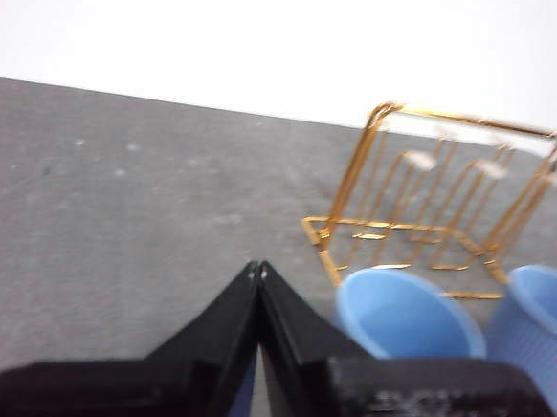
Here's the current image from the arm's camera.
Question: Measure the sideways offset of the pale blue cup @ (398, 316) from the jaws. I need it in centimeters.
Answer: 9.5 centimeters right

Question: Self-check: in my camera frame, up or down to aim at the pale blue cup @ (398, 316)?
Answer: Down

Question: How far is the pale blue cup @ (398, 316) from me, looking through this camera, in centimeters?
Answer: ~29.6 centimeters

